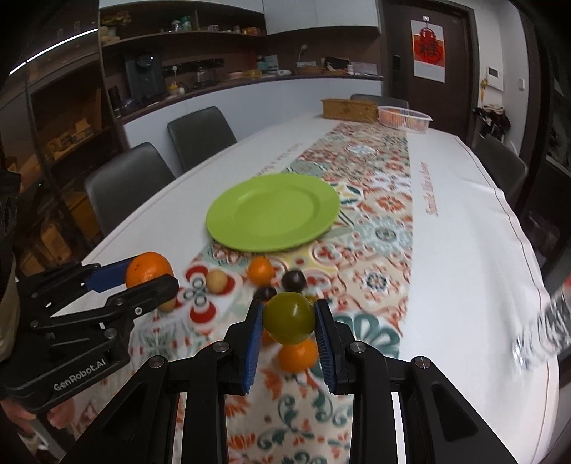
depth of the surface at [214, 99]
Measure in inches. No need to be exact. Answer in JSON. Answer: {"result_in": 43}
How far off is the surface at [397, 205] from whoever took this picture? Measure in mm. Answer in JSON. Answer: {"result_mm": 360}
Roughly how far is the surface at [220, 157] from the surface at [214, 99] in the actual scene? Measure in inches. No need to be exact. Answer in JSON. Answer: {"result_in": 32}
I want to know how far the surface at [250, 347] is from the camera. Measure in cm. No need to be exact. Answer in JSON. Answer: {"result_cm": 8}
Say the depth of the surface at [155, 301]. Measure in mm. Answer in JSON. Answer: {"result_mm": 119}
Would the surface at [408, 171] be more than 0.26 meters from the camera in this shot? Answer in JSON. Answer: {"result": true}
